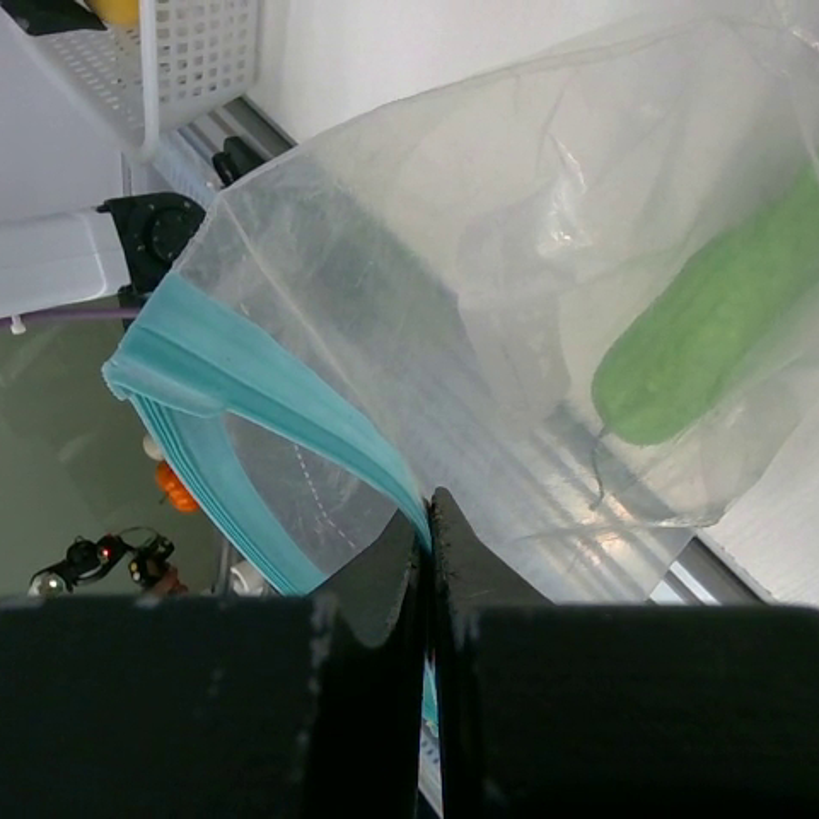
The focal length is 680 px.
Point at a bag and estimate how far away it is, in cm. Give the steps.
Pixel: (558, 289)
Edge pixels: (489, 74), (676, 553)
Span in pixels = √((676 − 489)² + (553 − 74)²) = 514 px
True span ≈ 28.9 cm
Depth = focal length × true span ÷ span in pixels = 680 × 28.9 ÷ 514 = 38.2 cm
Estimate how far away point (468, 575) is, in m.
0.092
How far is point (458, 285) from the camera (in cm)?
41.2
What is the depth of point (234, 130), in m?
0.551
